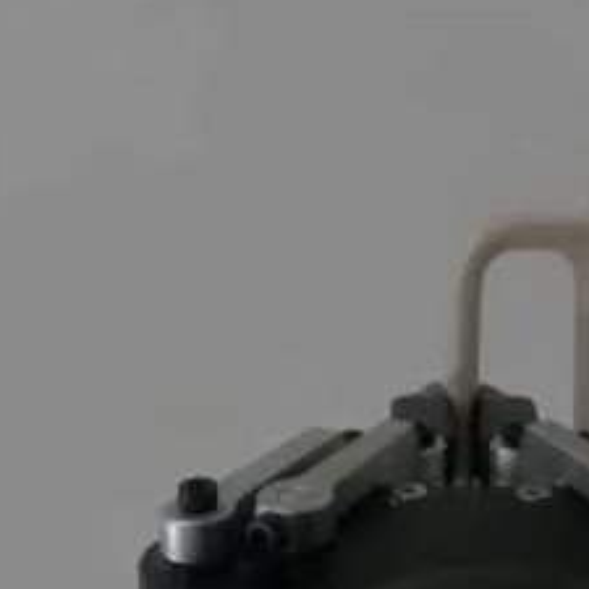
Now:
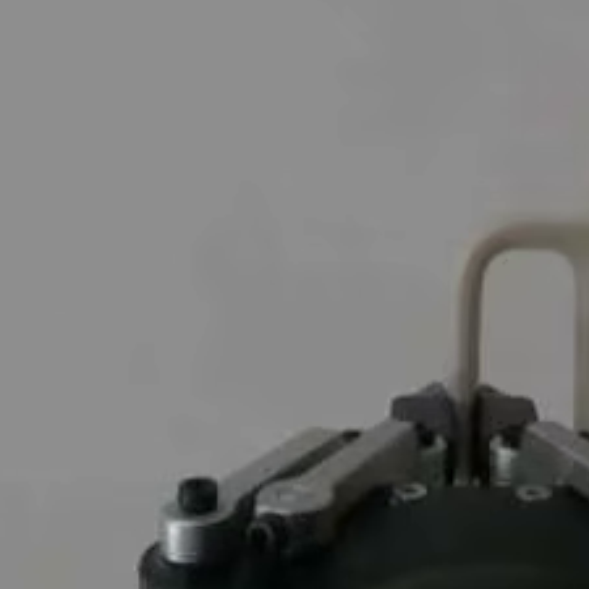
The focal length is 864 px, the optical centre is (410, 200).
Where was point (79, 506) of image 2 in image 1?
[77, 190]
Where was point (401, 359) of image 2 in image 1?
[396, 23]
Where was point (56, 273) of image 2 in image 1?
out of view
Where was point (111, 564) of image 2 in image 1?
[113, 247]
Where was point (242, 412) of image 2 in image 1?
[235, 85]
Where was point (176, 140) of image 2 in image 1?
out of view
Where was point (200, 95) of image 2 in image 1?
out of view
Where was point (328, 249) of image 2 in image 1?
out of view
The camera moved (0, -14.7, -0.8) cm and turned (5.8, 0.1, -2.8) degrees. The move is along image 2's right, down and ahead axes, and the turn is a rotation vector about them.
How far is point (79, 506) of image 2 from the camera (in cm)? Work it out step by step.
Match in image 1: (77, 190)
Lens distortion: small
Without the rotation = (77, 190) rotated by (-5.8, -0.1, 2.8) degrees = (73, 261)
Shift in y = 261 - 506 = -245 px
Pixels from centre = 261 - 200 = 61 px
Depth = (focal length * move down - pixels from centre * move ahead) / shift = (864 * (-14.7) - 61 * (-0.8)) / (-245) = (-12700.8 - (-48.8)) / (-245) = -12652 / (-245) = 51.6 cm
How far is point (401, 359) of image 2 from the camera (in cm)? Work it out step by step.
Match in image 1: (396, 23)
Lens distortion: small
Without the rotation = (396, 23) rotated by (-5.8, -0.1, 2.8) degrees = (401, 112)
Shift in y = 112 - 359 = -247 px
Pixels from centre = 112 - 200 = -88 px
Depth = (focal length * move down - pixels from centre * move ahead) / shift = (864 * (-14.7) - (-88) * (-0.8)) / (-247) = (-12700.8 - 70.4) / (-247) = -12771.2 / (-247) = 51.7 cm
